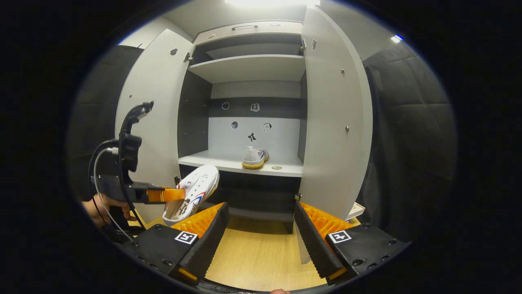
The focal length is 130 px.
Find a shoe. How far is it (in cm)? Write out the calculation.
Pixel: (256, 155)
Edges: (244, 156), (264, 161)
Span in the image = √((264 - 244)² + (161 - 156)²) = 21 px
Real span ≈ 6.6 cm
Distance from the camera = focal length × real span / span in the image = 130 × 6.6 / 21 = 40.9 cm
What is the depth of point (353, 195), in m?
0.12
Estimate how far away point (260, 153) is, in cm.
41.8
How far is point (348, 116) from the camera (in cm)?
13.8
